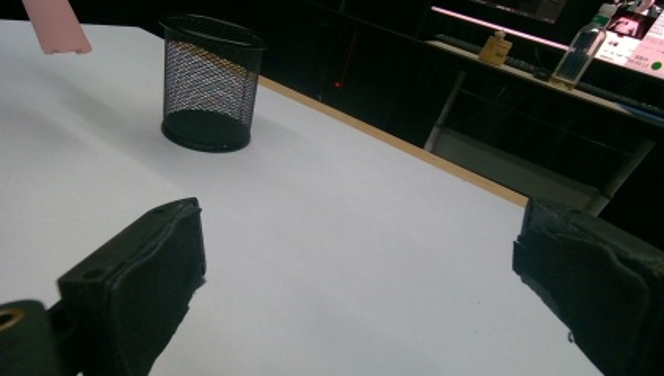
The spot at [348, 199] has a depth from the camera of 0.304 m.
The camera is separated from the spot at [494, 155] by 1.657 m.
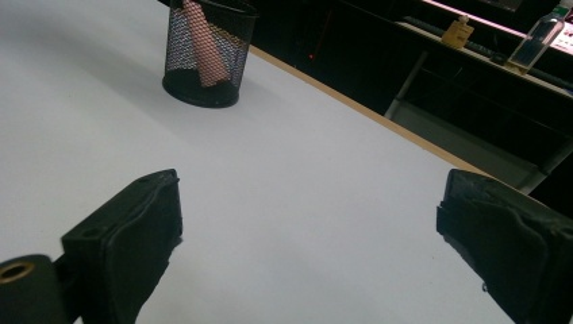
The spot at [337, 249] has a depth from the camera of 0.204 m.
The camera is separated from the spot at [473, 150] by 1.565 m.
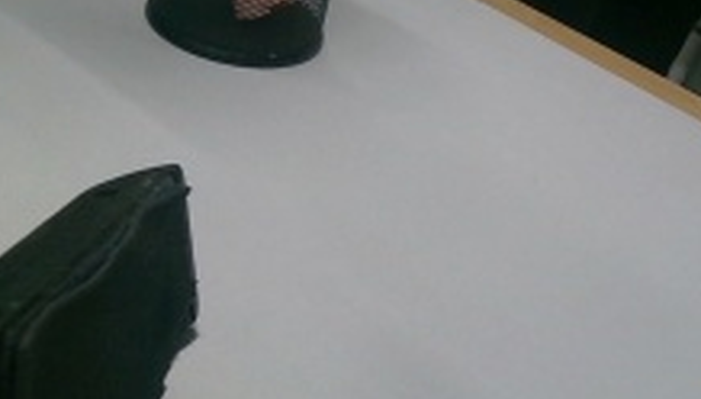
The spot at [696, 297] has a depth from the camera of 0.259 m.
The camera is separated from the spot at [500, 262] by 0.251 m.
